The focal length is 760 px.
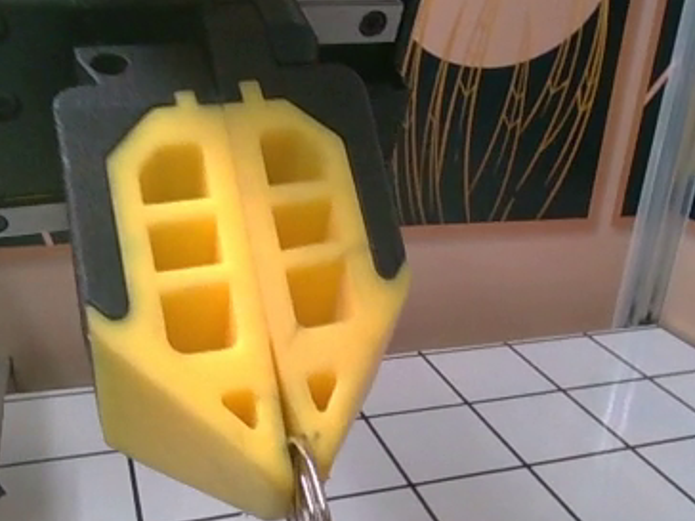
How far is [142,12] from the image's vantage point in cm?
13.3

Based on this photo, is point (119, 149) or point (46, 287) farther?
point (46, 287)

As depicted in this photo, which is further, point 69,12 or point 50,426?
point 50,426

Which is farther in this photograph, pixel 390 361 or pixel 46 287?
pixel 390 361

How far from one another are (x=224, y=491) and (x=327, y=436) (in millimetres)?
20

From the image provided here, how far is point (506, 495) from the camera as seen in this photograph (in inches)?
21.81

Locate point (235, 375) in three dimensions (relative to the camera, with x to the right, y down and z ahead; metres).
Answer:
(-0.016, 0.017, 0.108)

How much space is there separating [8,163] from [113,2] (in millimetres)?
39

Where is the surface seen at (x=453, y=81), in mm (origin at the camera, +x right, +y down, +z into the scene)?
(104, -176, 775)

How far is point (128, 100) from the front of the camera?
121 millimetres

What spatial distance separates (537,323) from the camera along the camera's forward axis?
90.3 centimetres

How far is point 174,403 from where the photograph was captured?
10.6 centimetres

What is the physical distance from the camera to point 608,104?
0.844 meters

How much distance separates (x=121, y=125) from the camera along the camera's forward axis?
118mm

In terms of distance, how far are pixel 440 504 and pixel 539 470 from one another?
0.099 meters

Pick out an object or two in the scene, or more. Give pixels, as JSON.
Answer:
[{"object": "keyring", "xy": [310, 516]}]

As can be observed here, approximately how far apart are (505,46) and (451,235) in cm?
19.7

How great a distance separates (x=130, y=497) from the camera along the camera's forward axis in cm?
52.2
